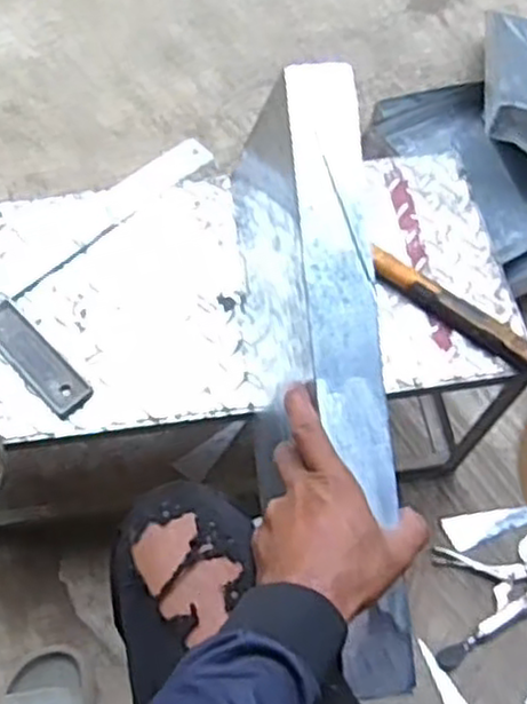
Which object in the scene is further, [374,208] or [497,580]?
[497,580]

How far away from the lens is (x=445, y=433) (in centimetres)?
114.6

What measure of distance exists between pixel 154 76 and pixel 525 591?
1019mm

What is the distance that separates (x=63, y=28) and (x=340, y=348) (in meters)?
1.142

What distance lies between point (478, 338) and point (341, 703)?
1.498 feet

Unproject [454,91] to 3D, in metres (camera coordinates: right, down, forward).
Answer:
(0.296, -0.408, 1.289)

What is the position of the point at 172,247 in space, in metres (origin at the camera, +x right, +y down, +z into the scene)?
(-0.104, -0.117, 0.908)

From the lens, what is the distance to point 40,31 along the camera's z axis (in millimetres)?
1451

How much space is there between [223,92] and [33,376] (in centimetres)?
78.7

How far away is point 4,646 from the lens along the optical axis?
97.1cm

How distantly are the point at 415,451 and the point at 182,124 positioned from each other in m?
0.680

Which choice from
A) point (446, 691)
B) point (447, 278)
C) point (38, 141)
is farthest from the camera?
point (38, 141)

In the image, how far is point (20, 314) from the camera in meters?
0.840

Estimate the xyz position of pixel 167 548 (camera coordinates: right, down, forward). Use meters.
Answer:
(-0.065, 0.131, 0.542)

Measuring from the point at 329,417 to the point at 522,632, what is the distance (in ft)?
2.035

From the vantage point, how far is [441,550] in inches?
42.34

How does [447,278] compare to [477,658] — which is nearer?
[447,278]

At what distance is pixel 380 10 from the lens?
1.540m

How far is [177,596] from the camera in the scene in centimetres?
52.1

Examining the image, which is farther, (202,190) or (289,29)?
(289,29)

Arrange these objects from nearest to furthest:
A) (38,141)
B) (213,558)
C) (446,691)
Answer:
(213,558) < (446,691) < (38,141)

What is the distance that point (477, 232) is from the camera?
943 mm

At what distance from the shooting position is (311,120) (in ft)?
1.944
